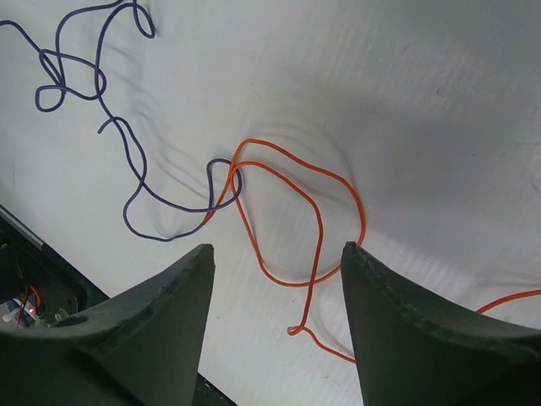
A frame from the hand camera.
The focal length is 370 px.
Which one is closer up, pixel (x=477, y=253) or pixel (x=203, y=72)?

Pixel (x=477, y=253).

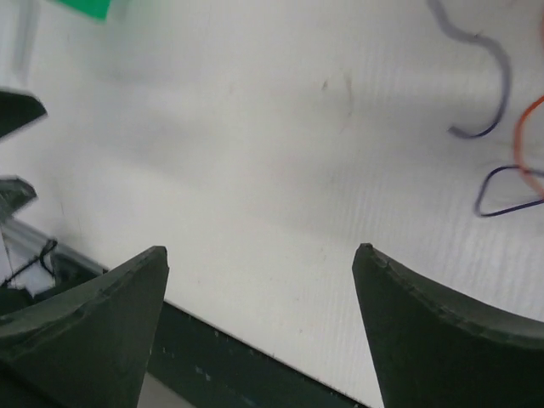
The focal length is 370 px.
Which one is closer up, pixel (x=374, y=302) or pixel (x=456, y=342)?

Pixel (x=456, y=342).

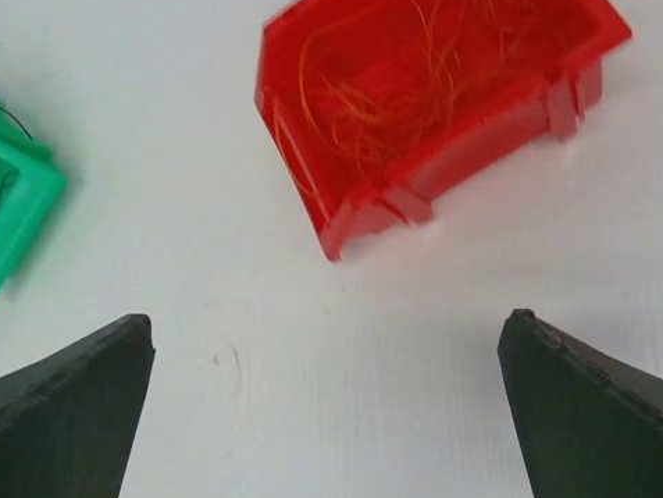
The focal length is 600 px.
Which one is closer up, pixel (x=218, y=443) or pixel (x=106, y=81)?

Pixel (x=218, y=443).

